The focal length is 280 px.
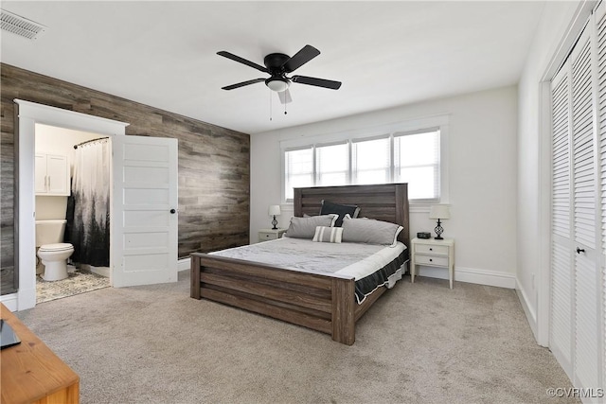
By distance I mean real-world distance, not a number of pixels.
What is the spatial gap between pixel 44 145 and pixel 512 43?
6388mm

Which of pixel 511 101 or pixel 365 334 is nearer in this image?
pixel 365 334

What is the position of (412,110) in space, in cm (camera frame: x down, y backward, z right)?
(-136, -410, 162)

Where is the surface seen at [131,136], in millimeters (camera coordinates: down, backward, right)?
(-883, -3742, -2323)

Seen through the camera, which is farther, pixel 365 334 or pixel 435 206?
pixel 435 206

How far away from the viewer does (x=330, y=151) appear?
4867 millimetres

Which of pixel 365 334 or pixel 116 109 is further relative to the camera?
pixel 116 109

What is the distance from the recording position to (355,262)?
2.77 m

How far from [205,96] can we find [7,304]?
3136 mm

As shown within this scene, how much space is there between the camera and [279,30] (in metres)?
2.33

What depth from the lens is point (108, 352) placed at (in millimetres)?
2043

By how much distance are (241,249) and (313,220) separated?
1253mm

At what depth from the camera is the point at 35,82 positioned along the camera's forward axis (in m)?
3.06

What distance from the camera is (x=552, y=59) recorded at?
186 cm

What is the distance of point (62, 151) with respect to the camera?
4.63 m

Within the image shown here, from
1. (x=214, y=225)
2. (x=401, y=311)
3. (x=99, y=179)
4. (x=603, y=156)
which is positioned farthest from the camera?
(x=214, y=225)

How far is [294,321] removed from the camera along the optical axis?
2445 mm

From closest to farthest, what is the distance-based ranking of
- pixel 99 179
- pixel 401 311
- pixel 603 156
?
pixel 603 156, pixel 401 311, pixel 99 179

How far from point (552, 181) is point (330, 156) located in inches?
125

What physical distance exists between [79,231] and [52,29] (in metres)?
3.22

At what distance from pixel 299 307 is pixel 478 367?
1.35 meters

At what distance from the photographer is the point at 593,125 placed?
1417 mm

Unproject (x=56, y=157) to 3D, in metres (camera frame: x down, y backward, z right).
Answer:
(-0.73, -4.53, -4.03)
